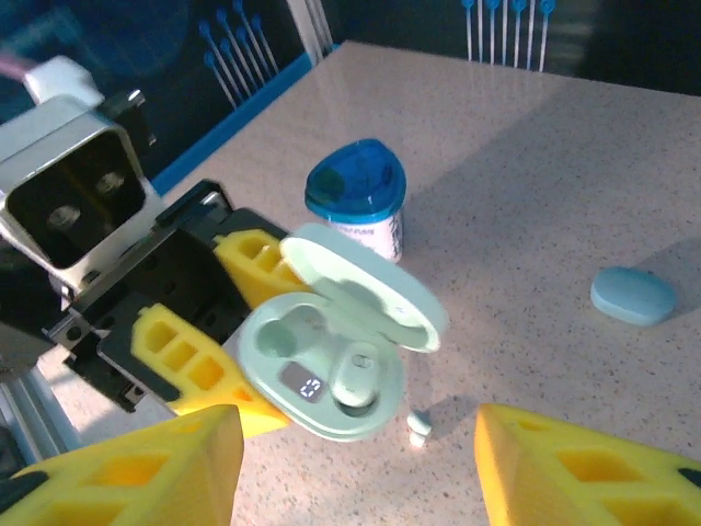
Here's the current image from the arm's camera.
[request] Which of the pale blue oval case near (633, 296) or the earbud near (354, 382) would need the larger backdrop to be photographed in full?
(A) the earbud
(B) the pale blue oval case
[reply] (B) the pale blue oval case
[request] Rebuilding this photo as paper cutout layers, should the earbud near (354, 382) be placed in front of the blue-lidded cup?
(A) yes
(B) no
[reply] (A) yes
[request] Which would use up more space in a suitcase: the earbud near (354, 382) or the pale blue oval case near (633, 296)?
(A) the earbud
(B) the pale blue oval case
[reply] (B) the pale blue oval case
